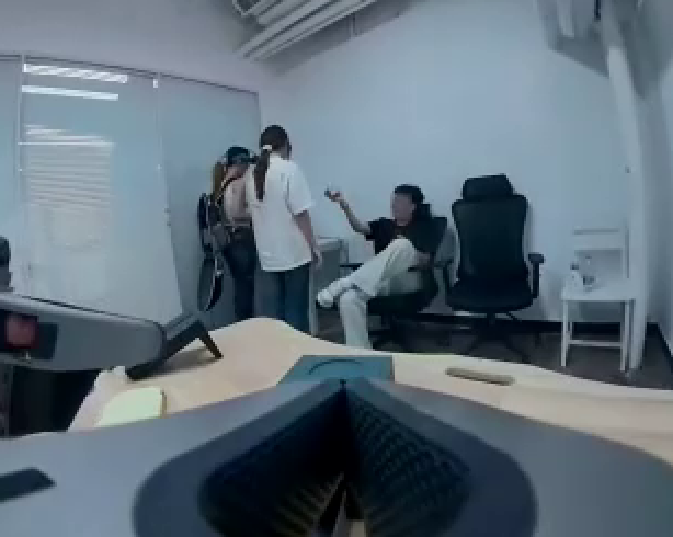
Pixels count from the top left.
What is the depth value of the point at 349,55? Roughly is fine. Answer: roughly 272cm
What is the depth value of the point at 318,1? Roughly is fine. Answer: roughly 222cm
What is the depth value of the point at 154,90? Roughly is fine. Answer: roughly 244cm
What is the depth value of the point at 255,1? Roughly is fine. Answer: roughly 227cm
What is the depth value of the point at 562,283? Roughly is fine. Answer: roughly 208cm
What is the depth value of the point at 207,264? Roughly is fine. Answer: roughly 287cm
